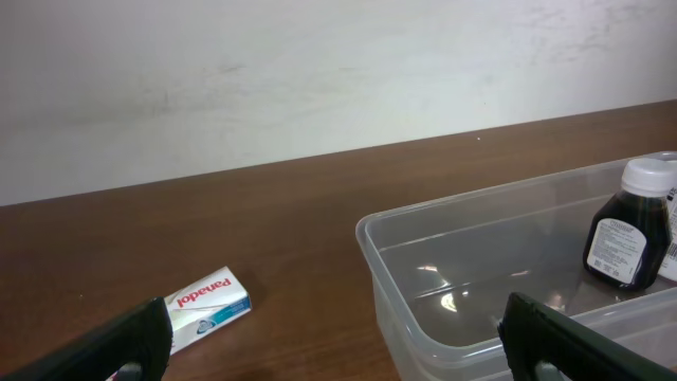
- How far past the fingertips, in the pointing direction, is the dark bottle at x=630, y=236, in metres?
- About 0.161 metres
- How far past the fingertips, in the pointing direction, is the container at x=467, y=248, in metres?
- About 0.178 metres
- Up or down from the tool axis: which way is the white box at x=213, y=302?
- Down
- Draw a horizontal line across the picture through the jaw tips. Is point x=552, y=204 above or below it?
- Above
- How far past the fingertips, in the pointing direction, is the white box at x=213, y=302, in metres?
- About 0.155 metres
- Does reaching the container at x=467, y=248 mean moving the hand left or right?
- Right
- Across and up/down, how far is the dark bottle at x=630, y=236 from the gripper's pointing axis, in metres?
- Right by 0.237 metres / down by 0.082 metres
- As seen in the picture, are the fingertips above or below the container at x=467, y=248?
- Below
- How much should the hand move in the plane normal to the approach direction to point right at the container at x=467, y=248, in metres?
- Right by 0.112 metres / down by 0.105 metres
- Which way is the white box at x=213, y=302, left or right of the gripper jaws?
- Left
